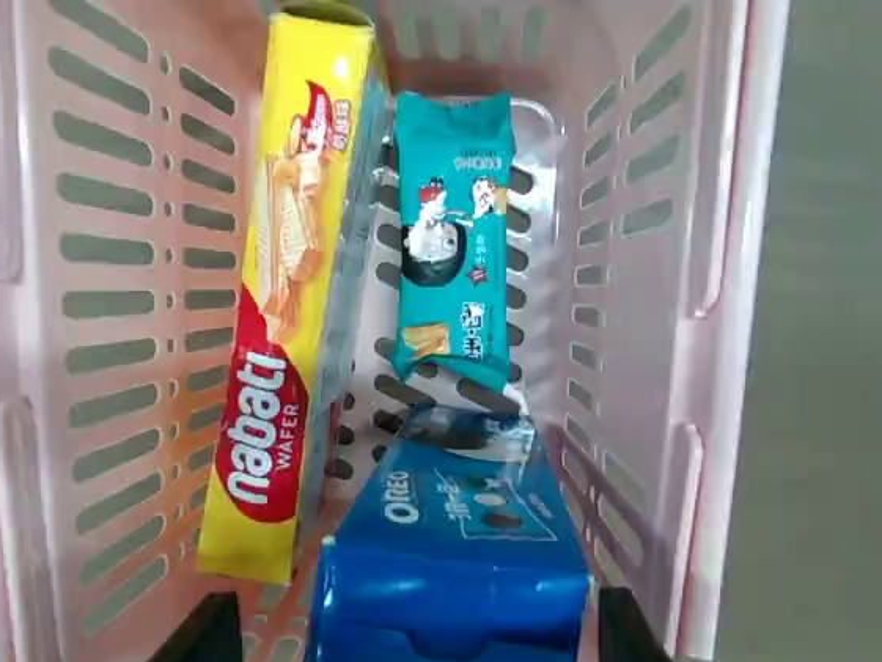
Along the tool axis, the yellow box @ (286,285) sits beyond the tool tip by 0.056 m.
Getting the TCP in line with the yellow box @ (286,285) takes 0.049 m left and 0.080 m up.
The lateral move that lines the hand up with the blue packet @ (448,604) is 0.007 m right.
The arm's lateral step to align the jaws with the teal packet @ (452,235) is 0.006 m right.
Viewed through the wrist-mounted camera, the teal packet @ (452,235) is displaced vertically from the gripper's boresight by 0.103 m up.
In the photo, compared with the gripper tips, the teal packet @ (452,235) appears higher.
